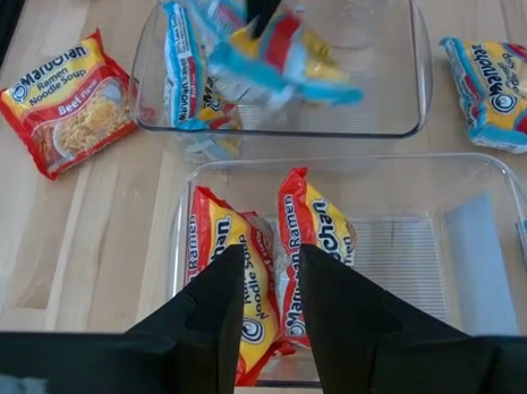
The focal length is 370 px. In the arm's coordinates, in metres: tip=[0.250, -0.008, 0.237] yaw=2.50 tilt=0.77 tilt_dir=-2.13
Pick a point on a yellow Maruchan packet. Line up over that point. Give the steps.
Yellow Maruchan packet: pixel (512, 77)
Where the gripper would land: (269, 317)
Gap right in the image: about 0.236 m
Gap up in the image: about 0.212 m
Image right, in the arm's axes = (cos(yaw), sin(yaw)) = (cos(2.50), sin(2.50)) = (-0.801, 0.598)
Image up, in the arm's axes = (-sin(yaw), cos(yaw)) = (-0.598, -0.801)
Move = gap right * image right + gap up * image up = 0.236 * (-0.801, 0.598) + 0.212 * (-0.598, -0.801) = (-0.316, -0.029) m
Target = tip + move = (0.250, -0.008) + (-0.316, -0.029) = (-0.066, -0.037) m
Distance to move = sqrt((-0.316)^2 + (-0.029)^2) = 0.317 m
Lined up to begin with (within 0.02 m)? 0.317 >= 0.02, so no
